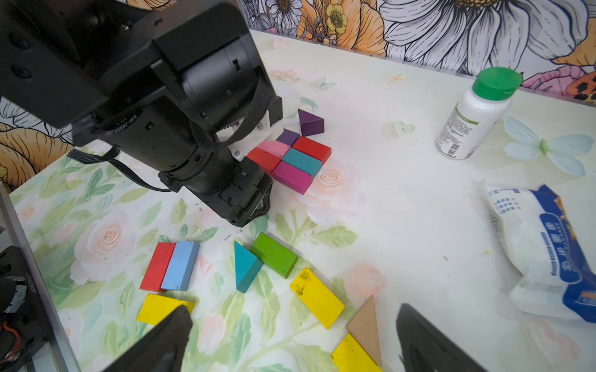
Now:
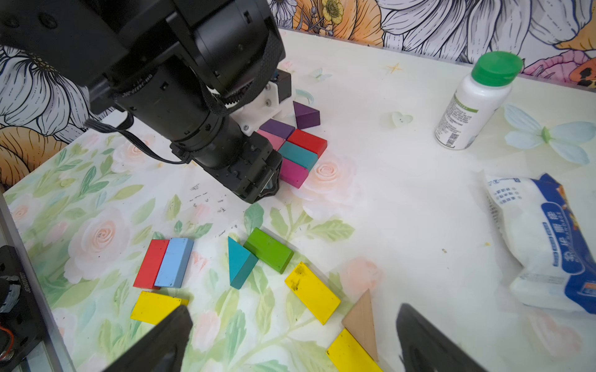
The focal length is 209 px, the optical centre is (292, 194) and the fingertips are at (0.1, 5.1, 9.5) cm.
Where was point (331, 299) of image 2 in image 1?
[335, 304]
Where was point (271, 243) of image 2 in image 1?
[276, 248]
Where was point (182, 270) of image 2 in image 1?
[188, 273]
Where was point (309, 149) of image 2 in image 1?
[313, 156]
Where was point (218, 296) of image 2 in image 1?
[223, 300]
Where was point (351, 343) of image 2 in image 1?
[355, 347]
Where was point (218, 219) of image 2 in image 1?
[223, 224]
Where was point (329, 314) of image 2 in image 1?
[334, 319]
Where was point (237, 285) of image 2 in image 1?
[243, 289]
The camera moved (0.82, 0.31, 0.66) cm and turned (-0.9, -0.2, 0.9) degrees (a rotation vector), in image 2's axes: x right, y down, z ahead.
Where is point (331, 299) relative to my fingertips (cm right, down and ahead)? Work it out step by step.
Same point in image 1: (335, 304)
Lens distortion: small
With the camera's turn undone = (335, 304) rotated by (0.9, 0.2, -0.9) degrees = (337, 299)
Parallax in x = 337 - 331 = 6 px, too small to triangulate
Estimated depth ≈ 22.3 cm
Right of the camera ≈ 4.2 cm
Down from the camera ≈ 10.5 cm
Offset = (right, down, depth) - fingertips = (4.2, 10.5, 22.3) - (0.1, 5.1, 9.5) = (4.1, 5.4, 12.8) cm
Between the fingers? no
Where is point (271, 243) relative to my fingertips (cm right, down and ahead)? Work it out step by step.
Same point in image 1: (276, 248)
Lens distortion: small
With the camera's turn undone = (276, 248) rotated by (0.9, 0.2, -0.9) degrees = (278, 245)
Parallax in x = 278 - 271 = 7 px, too small to triangulate
Estimated depth ≈ 26.5 cm
Right of the camera ≈ -2.6 cm
Down from the camera ≈ 5.8 cm
Offset = (right, down, depth) - fingertips = (-2.6, 5.8, 26.5) - (0.1, 5.1, 9.5) = (-2.7, 0.7, 17.0) cm
Between the fingers? no
